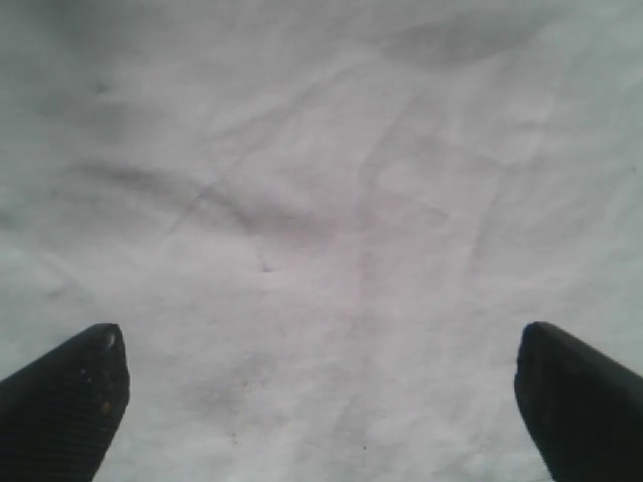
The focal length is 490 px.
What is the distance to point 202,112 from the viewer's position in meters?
0.149

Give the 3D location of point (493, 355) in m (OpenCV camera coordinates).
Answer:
(0.061, 0.047, 0.174)

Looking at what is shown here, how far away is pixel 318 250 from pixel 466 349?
63 mm

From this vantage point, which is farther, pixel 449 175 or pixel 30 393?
pixel 449 175

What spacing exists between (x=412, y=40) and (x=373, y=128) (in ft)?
0.092

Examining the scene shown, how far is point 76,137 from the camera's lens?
0.148 meters

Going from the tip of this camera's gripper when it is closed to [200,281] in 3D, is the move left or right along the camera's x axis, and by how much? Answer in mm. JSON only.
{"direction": "left", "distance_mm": 40}

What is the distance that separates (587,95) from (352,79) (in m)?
0.075

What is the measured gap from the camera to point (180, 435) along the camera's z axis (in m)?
0.171

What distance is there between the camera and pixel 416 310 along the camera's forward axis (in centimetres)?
16.8

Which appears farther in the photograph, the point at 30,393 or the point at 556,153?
the point at 556,153

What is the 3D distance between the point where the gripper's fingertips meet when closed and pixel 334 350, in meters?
0.050

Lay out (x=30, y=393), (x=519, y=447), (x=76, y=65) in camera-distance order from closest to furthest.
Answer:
(x=30, y=393), (x=76, y=65), (x=519, y=447)

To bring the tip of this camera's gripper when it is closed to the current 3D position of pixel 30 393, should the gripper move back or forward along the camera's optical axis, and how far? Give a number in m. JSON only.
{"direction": "back", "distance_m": 0.036}

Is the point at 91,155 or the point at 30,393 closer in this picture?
the point at 30,393

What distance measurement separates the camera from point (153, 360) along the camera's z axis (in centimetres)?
16.4

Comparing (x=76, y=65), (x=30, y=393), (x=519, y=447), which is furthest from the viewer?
(x=519, y=447)

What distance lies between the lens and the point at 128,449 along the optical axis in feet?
0.559

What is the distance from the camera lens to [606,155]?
163 mm

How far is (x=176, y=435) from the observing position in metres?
0.171

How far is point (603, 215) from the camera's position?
0.548 feet

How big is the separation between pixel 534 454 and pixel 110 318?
158mm

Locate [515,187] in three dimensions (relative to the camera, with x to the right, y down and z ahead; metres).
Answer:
(0.064, -0.012, 0.162)

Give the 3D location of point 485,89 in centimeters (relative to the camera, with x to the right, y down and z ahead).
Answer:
(5.1, -4.1, 15.5)

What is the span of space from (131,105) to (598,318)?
170 mm

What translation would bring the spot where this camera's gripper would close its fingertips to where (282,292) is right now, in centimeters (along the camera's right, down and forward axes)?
(-1.4, -1.1, 4.3)

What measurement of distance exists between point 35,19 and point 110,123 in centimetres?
3.4
